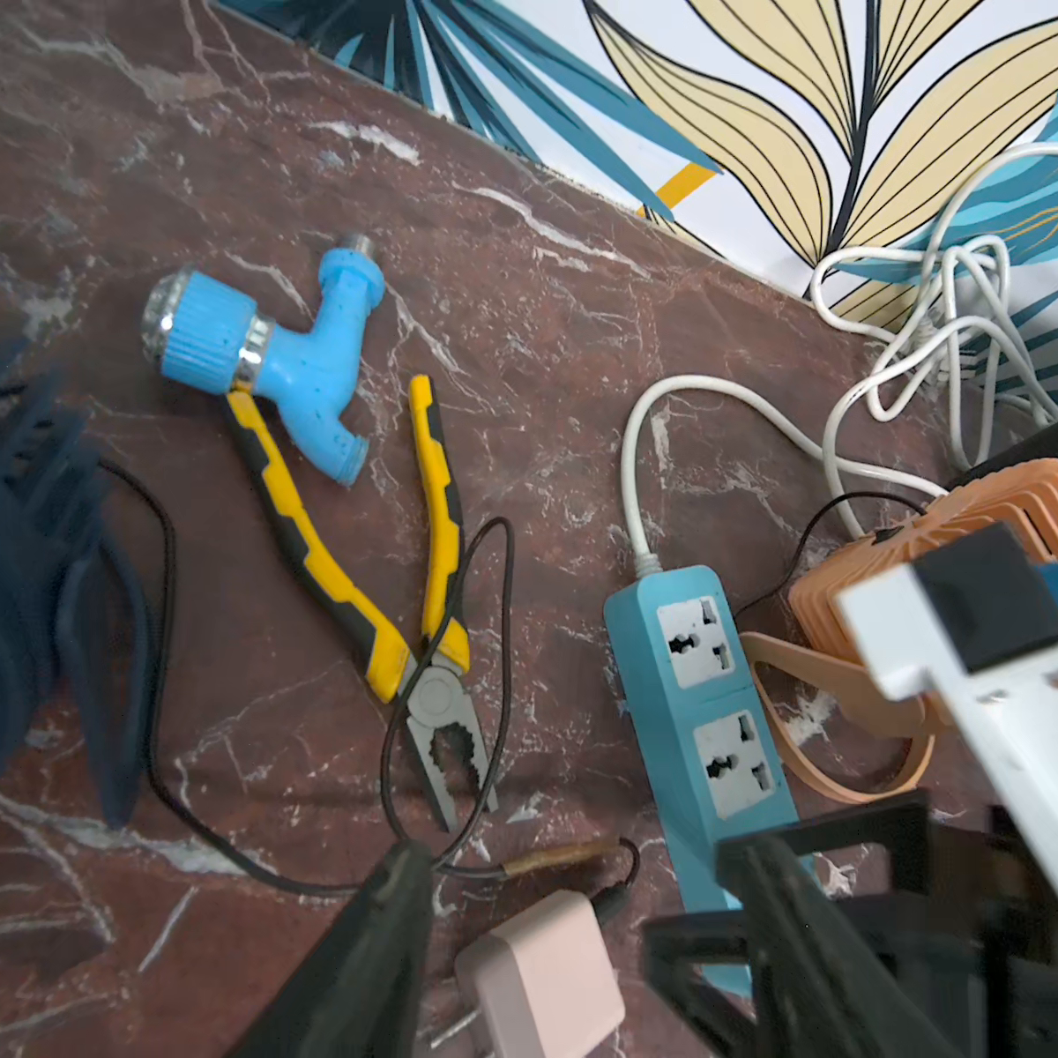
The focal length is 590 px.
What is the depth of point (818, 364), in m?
0.44
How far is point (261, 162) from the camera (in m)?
0.28
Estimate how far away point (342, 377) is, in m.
0.24
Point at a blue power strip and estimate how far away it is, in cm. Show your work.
Location: (712, 762)
Opposite edges: (642, 755), (765, 721)
Apparent span = √((765 - 642)² + (755 - 721)²) = 128 px
Real span ≈ 5.6 cm
Distance from the camera = focal length × real span / apparent span = 590 × 5.6 / 128 = 25.8 cm
